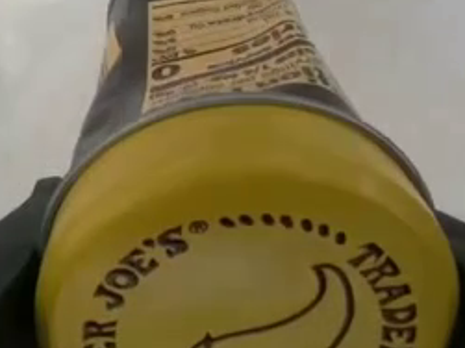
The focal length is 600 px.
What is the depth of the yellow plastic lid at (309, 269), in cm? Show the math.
Actual span ≈ 4.5 cm
Endpoints: (41, 269), (454, 269)
Apparent span = 454 - 41 = 413 px
Distance from the camera = focal length · actual span / apparent span = 600 · 4.5 / 413 = 6.5 cm
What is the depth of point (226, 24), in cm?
9.8
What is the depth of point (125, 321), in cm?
6.6
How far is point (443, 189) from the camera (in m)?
0.25
